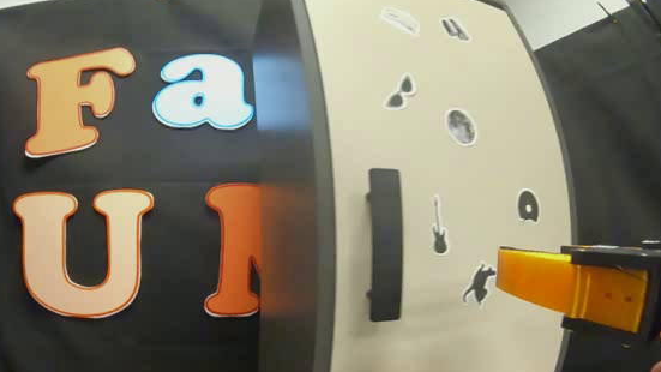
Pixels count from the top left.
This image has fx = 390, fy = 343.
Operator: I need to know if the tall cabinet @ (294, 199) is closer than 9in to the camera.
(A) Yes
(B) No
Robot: B
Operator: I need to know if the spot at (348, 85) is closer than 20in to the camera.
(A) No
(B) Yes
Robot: B
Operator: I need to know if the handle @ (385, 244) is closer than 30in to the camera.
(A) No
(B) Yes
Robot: B
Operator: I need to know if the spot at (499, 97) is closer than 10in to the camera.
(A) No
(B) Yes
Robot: A
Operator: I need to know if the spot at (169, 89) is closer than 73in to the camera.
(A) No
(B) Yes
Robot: B
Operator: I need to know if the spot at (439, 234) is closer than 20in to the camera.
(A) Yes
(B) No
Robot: A
